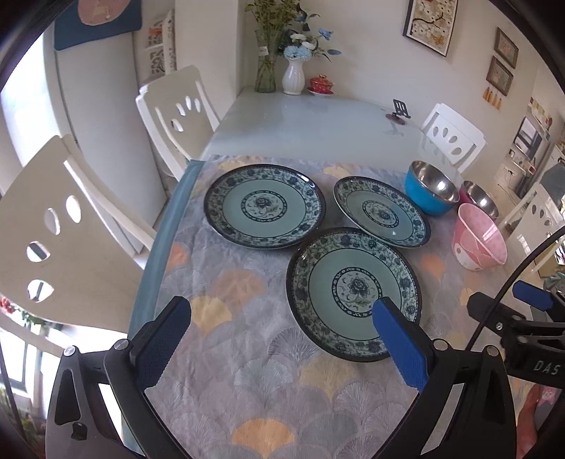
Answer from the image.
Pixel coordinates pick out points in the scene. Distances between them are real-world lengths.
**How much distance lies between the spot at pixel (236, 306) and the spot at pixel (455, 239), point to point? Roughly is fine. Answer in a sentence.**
The vector from the spot at pixel (236, 306) to the spot at pixel (455, 239) has a length of 37 cm.

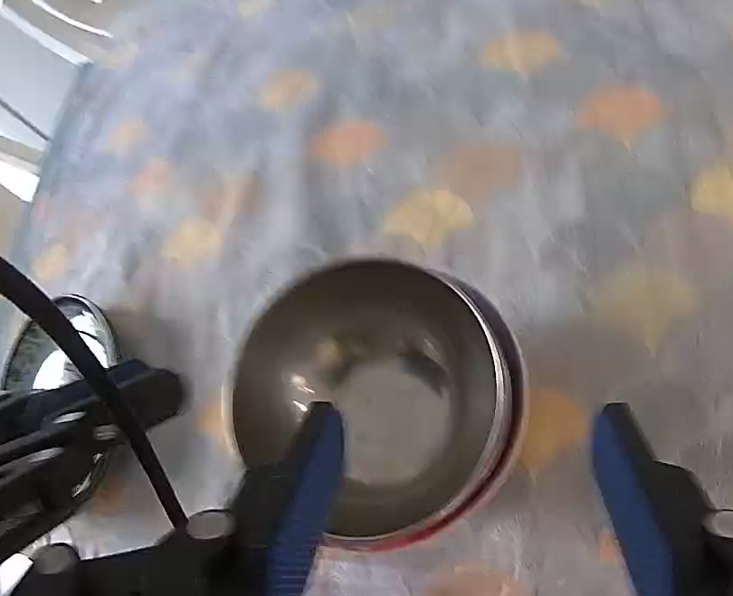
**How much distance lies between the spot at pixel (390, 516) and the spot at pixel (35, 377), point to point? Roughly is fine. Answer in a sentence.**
The vector from the spot at pixel (390, 516) to the spot at pixel (35, 377) has a length of 38 cm.

